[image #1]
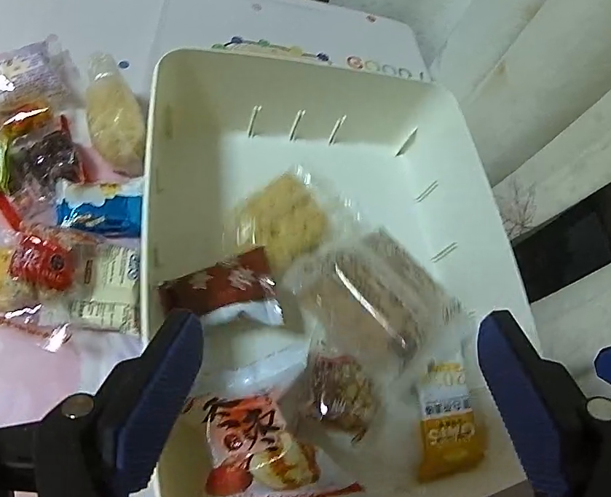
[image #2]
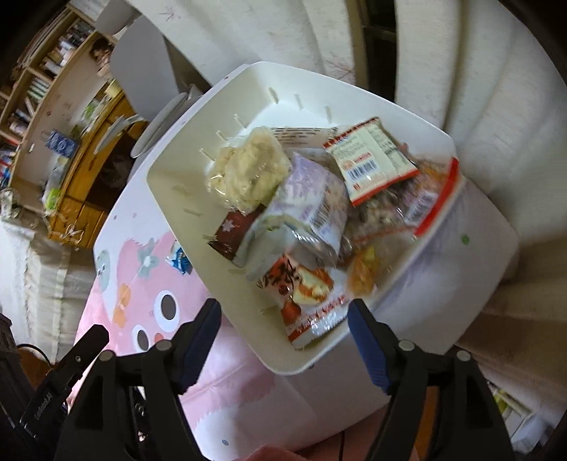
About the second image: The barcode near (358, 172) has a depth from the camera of 17.3 cm.
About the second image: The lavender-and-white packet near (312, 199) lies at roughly 16.0 cm from the camera.
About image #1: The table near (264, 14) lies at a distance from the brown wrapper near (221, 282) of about 34.1 cm.
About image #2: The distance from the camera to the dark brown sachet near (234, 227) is 24.1 cm.
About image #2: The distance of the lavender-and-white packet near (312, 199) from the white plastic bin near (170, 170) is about 23.1 cm.
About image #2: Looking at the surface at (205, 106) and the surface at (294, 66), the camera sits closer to the surface at (205, 106).
